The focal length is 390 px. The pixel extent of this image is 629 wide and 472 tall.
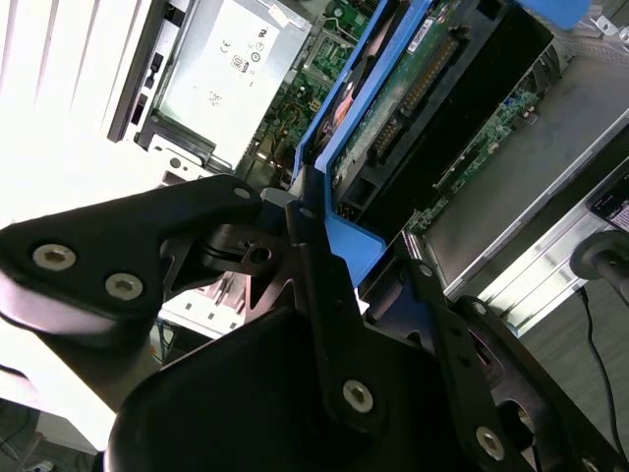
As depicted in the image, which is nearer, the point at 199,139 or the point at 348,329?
the point at 348,329

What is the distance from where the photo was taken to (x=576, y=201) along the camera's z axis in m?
0.322

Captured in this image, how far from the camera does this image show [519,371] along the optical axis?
0.330 feet

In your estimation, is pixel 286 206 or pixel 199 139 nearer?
pixel 286 206

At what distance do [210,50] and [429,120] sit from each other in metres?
0.223

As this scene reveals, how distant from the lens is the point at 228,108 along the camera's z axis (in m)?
0.310

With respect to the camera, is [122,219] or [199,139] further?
[199,139]

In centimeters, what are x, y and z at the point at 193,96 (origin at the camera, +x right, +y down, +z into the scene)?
(-9.5, -10.8, 30.6)

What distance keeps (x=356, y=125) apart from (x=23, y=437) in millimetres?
2749

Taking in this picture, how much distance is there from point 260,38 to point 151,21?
2.97 inches

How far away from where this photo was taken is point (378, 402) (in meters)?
0.066

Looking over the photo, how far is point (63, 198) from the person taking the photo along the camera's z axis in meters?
0.537

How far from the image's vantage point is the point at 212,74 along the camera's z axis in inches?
11.66

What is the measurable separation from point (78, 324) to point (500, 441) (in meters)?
0.077

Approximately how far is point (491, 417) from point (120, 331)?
0.071m

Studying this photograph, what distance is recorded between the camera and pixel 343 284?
0.089 m

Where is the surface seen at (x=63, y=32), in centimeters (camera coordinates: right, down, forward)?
(-27.8, -22.3, 42.8)

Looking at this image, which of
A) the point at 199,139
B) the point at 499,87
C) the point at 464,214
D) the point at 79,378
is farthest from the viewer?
the point at 464,214

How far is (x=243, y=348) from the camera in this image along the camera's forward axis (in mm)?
71

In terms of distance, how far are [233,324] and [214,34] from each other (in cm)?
47.9

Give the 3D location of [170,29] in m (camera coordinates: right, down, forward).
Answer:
(-0.101, -0.144, 0.272)

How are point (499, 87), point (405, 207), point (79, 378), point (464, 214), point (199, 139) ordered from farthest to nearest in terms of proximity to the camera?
point (464, 214), point (199, 139), point (405, 207), point (499, 87), point (79, 378)

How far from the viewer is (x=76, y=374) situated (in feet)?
0.202
